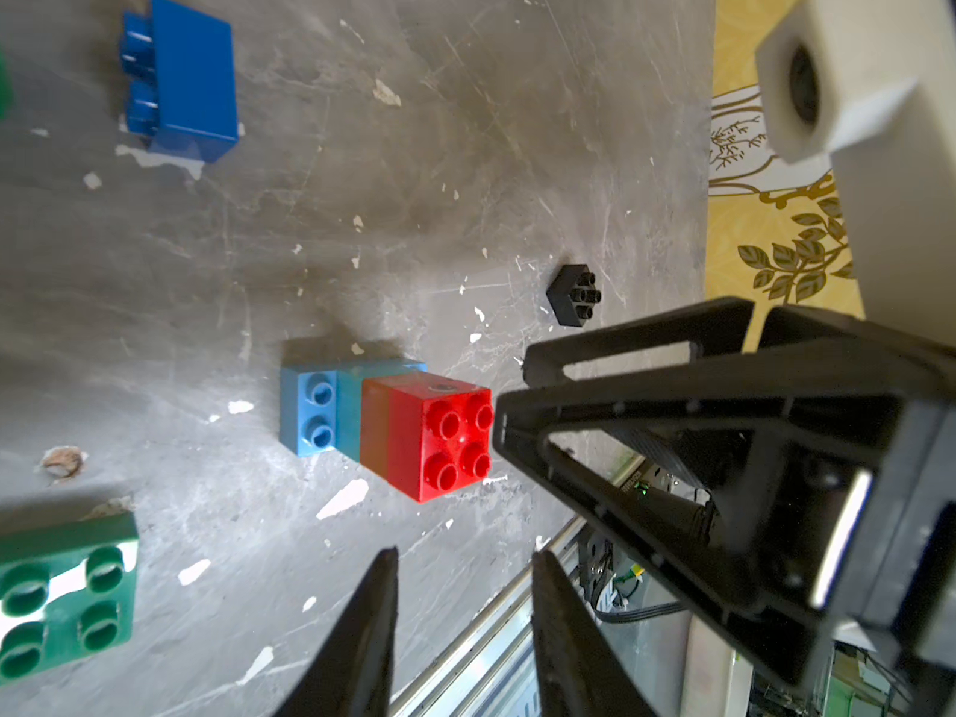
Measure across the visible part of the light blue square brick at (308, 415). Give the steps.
True span ≈ 3.3 cm
Edges: (308, 455), (310, 366)
Apparent span = √((310 − 308)² + (455 − 366)²) = 89 px
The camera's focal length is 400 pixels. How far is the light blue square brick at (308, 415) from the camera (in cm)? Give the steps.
Depth = focal length × true span / apparent span = 400 × 3.3 / 89 = 14.8 cm
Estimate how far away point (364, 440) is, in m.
0.154
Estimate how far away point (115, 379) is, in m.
0.132
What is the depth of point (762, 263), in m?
0.562
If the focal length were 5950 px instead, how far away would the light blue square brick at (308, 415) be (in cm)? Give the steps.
Depth = focal length × true span / apparent span = 5950 × 3.3 / 89 = 220.6 cm
